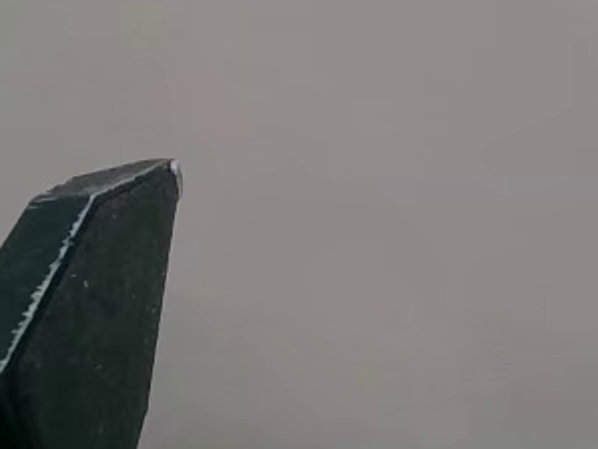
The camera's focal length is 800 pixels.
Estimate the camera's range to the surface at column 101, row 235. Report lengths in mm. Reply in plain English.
The camera is separated from the surface at column 101, row 235 by 77 mm.
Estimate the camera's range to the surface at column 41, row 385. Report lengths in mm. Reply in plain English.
The camera is separated from the surface at column 41, row 385 by 65 mm.
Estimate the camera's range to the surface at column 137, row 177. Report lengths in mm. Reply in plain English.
The camera is separated from the surface at column 137, row 177 by 88 mm.
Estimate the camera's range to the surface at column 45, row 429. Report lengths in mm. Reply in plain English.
The camera is separated from the surface at column 45, row 429 by 65 mm.
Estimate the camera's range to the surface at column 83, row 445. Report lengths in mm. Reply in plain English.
The camera is separated from the surface at column 83, row 445 by 71 mm.
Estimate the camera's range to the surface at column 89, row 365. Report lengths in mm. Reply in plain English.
The camera is separated from the surface at column 89, row 365 by 73 mm.
